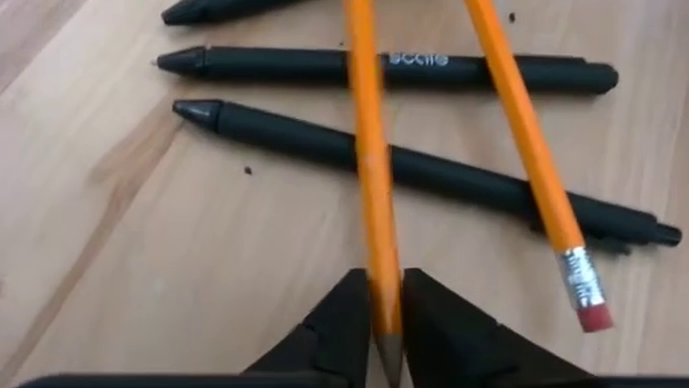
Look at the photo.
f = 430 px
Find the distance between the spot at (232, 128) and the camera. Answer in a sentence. Along the camera's viewing axis, the spot at (232, 128) is 11.5 cm out.
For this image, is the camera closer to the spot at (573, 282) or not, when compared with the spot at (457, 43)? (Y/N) Y
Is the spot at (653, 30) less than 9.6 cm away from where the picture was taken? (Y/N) N
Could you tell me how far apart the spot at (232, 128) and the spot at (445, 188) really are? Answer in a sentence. The straight-line distance between the spot at (232, 128) and the spot at (445, 188) is 6.0 cm.
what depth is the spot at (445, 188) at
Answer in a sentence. The range from the camera to the spot at (445, 188) is 11.8 cm.
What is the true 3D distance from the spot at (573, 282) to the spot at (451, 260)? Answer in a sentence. Measured in 3D, the distance from the spot at (573, 282) to the spot at (451, 260) is 3.0 cm.
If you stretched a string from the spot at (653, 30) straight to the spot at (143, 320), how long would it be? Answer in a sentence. The spot at (653, 30) and the spot at (143, 320) sit about 19.2 cm from each other.
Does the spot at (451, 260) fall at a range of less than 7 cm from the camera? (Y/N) N
